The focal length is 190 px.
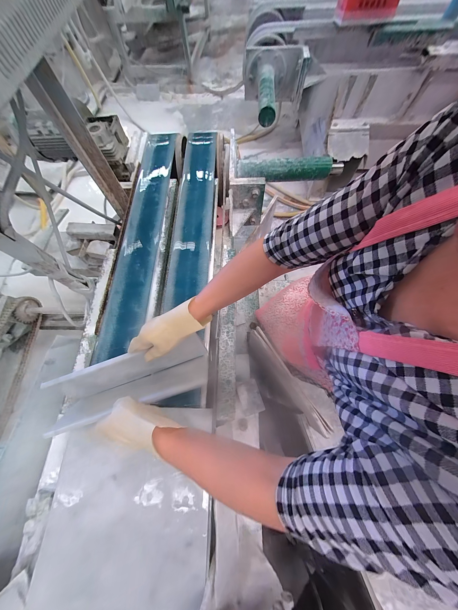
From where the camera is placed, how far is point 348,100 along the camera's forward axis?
1.24 m

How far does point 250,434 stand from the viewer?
461 mm

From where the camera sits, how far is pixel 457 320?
14.2cm

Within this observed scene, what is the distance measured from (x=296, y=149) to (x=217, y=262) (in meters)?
1.89

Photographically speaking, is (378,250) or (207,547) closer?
(378,250)

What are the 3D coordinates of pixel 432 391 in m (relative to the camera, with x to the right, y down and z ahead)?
(0.155, 0.066, 0.147)

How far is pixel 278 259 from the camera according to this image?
29.3 cm

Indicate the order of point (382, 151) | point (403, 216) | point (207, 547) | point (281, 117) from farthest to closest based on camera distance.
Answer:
point (281, 117)
point (382, 151)
point (207, 547)
point (403, 216)

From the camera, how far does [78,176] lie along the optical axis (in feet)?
5.55

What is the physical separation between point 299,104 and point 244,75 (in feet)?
1.24

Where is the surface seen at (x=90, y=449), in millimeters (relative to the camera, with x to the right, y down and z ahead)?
(-293, 305, 410)

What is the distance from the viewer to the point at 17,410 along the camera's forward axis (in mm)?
1138

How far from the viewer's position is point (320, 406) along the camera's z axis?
1.09 metres

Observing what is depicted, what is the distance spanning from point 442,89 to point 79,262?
225.4 cm

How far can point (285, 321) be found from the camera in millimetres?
613

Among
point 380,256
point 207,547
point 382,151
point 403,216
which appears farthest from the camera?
point 382,151

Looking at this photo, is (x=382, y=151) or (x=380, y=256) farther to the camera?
(x=382, y=151)

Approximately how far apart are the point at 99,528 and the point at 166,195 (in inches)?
33.64

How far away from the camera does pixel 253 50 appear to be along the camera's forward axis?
1083mm

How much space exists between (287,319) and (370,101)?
1.65 m

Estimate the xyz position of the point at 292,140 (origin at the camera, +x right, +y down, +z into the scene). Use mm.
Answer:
(658, -1719, 2017)

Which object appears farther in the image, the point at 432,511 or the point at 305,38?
the point at 305,38

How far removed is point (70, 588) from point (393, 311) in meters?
0.68
